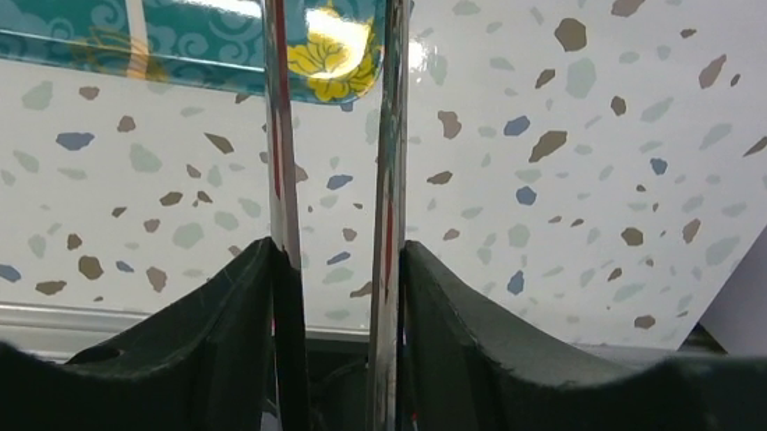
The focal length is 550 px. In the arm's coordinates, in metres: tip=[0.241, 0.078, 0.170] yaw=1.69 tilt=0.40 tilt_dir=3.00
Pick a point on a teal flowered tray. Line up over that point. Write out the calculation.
Teal flowered tray: pixel (169, 11)
Where the gripper would land: (308, 80)
Error right in the picture ≈ -0.066 m
Error up in the picture ≈ 0.036 m
Picture right, in the arm's axes = (cos(yaw), sin(yaw)) = (cos(1.69), sin(1.69)) = (-0.119, 0.993)
Picture up, in the arm's axes = (-sin(yaw), cos(yaw)) = (-0.993, -0.119)
Move = error right × picture right + error up × picture up = -0.066 × (-0.119, 0.993) + 0.036 × (-0.993, -0.119) = (-0.028, -0.070) m
New position = tip + move = (0.241, 0.078) + (-0.028, -0.070) = (0.213, 0.008) m
Distance to move = √((-0.028)² + (-0.070)²) = 0.075 m
Lined up before moving (within 0.02 m)? 0.075 ≥ 0.02, so no
